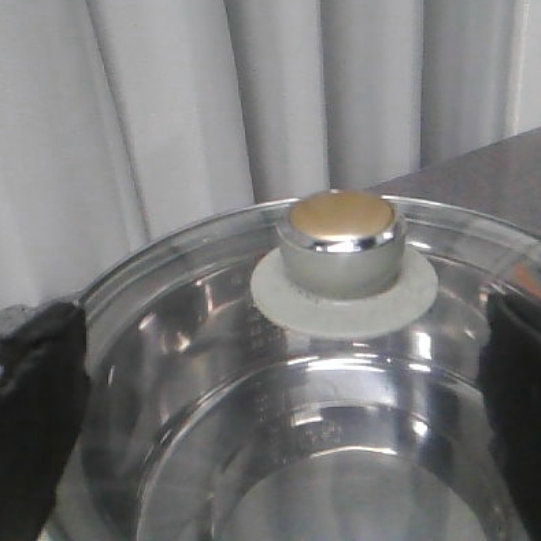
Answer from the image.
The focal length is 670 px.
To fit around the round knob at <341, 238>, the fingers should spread 42 mm.
